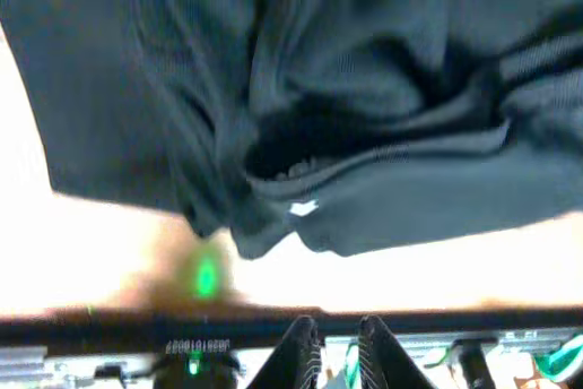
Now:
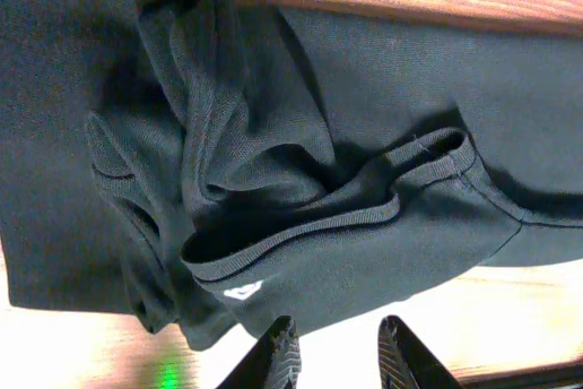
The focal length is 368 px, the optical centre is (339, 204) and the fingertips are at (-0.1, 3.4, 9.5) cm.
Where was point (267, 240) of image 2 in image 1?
[341, 161]
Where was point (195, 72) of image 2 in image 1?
out of view
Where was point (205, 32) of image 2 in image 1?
out of view
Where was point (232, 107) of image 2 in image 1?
out of view
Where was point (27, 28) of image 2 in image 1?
out of view
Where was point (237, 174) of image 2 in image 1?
[323, 68]
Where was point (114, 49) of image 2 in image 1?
out of view
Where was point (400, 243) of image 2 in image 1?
[495, 177]
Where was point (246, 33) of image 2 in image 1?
out of view
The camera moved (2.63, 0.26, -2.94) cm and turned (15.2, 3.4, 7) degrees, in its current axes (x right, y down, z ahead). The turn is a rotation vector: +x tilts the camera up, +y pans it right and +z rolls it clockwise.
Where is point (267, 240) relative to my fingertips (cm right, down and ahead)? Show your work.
Same point in image 1: (341, 161)
Lens distortion: small
Corrected for the turn = (341, 161) rotated by (-15.2, -3.4, -7) degrees = (320, 260)
Parallax in x = 320 - 267 = 53 px
Pixels from centre = 320 - 339 = -19 px
Depth = (focal length · move right - pixels from centre · move ahead) / parallax = (368 · 2.63 - (-19) · (-2.94)) / 53 = (967.84 - 55.86) / 53 = 911.98 / 53 = 17.2 cm
Right of the camera = (x - centre x) · depth / focal length = (267 - 339) · 17.2 / 368 = -3.4 cm
Down from the camera = (y - centre y) · depth / focal length = (240 - 204) · 17.2 / 368 = 1.7 cm
From the fingertips = (right, down, depth) - fingertips = (-3.4, 1.7, 17.2) - (-0.1, 3.4, 9.5) = (-3.3, -1.7, 7.7) cm
Is that point where the fingertips would close? no
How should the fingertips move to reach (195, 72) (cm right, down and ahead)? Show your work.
Same point in image 1: out of view, so can't triangulate
Depth ≈ 12.7 cm
Right of the camera = (x - centre x) · depth / focal length = (195 - 339) · 12.7 / 368 = -5.0 cm
Down from the camera = (y - centre y) · depth / focal length = (72 - 204) · 12.7 / 368 = -4.6 cm
From the fingertips = (right, down, depth) - fingertips = (-5.0, -4.6, 12.7) - (-0.1, 3.4, 9.5) = (-4.9, -8.0, 3.2) cm
Is that point where the fingertips would close? no
